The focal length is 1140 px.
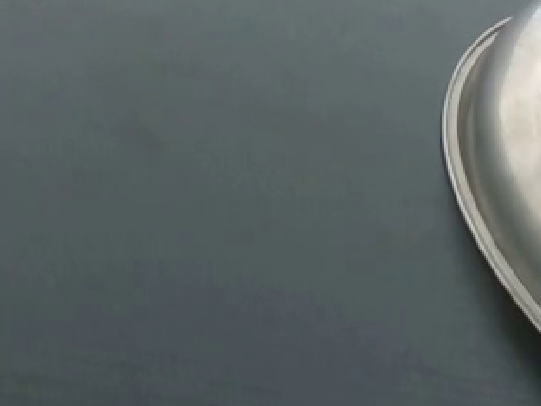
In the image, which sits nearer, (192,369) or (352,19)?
(192,369)

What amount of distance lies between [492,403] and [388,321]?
0.03 m

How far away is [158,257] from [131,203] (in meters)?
0.02

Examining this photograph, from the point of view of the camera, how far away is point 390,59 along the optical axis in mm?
337

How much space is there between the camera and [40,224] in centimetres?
25.2

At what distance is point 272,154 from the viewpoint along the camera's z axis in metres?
0.29

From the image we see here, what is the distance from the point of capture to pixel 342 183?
0.29m

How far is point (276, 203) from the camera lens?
276 millimetres

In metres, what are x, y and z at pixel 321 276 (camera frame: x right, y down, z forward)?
(0.012, 0.017, 0.262)

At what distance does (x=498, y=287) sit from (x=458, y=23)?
11.9cm

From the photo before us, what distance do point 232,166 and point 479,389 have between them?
8.2 centimetres

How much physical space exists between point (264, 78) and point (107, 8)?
4.9cm

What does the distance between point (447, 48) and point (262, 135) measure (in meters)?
0.08

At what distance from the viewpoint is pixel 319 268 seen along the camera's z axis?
0.865 ft

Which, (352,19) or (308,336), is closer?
(308,336)

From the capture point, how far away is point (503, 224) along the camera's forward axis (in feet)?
0.92

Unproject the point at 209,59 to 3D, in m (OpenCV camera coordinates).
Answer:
(-0.017, -0.040, 0.314)

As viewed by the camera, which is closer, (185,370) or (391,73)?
(185,370)

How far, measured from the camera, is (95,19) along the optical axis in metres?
0.32

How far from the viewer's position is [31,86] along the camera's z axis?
0.940 ft

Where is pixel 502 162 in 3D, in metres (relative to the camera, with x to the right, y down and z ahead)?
(0.058, -0.010, 0.288)
